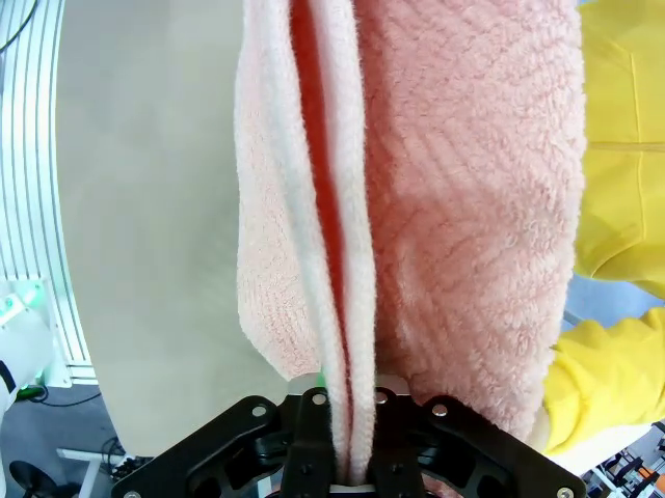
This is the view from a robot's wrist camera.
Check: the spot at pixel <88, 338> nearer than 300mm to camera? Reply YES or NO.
NO.

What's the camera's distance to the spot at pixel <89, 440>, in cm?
The depth of the spot at pixel <89, 440> is 152.5cm.

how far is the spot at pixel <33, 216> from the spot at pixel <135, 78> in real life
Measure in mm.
Straight-line distance, the spot at pixel <135, 78> to the spot at pixel <33, 216>: 354mm.

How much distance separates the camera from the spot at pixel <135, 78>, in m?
The spot at pixel <135, 78> appears at a camera distance of 0.397m.

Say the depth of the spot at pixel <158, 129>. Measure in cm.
The spot at pixel <158, 129> is at a depth of 42.4cm.

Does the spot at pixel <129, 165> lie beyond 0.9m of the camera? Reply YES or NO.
NO.

